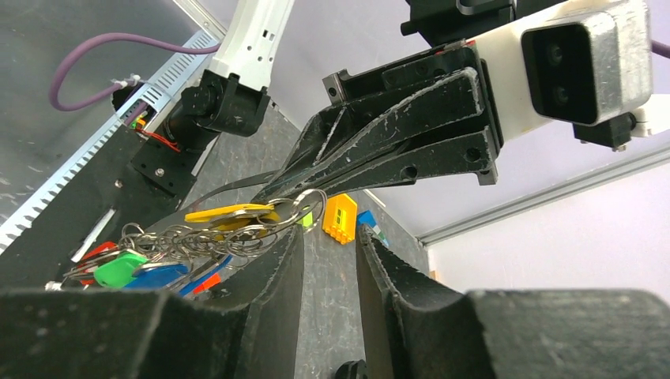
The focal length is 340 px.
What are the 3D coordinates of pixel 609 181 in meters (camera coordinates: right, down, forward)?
(0.671, -0.021, 0.822)

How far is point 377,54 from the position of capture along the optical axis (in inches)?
27.35

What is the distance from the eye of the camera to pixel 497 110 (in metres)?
0.178

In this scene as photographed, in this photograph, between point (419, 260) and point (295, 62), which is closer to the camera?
point (295, 62)

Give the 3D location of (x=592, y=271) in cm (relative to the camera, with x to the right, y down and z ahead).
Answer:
(56.7, 17.6, 73.9)

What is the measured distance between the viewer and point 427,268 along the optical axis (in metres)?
0.991

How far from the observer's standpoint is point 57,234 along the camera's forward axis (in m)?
0.337

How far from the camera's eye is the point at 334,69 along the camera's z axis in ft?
2.388

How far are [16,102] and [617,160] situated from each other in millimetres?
1106

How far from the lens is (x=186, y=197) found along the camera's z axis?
0.472 metres

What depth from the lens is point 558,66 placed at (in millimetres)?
142

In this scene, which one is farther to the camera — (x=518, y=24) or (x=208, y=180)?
(x=208, y=180)

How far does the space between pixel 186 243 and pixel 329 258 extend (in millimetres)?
508

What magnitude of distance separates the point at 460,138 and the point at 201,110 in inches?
13.16

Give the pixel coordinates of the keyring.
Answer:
(304, 207)

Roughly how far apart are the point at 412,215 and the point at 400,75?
0.884m

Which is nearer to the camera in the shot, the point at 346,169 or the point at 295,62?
the point at 346,169

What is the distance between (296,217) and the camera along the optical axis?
0.540ft
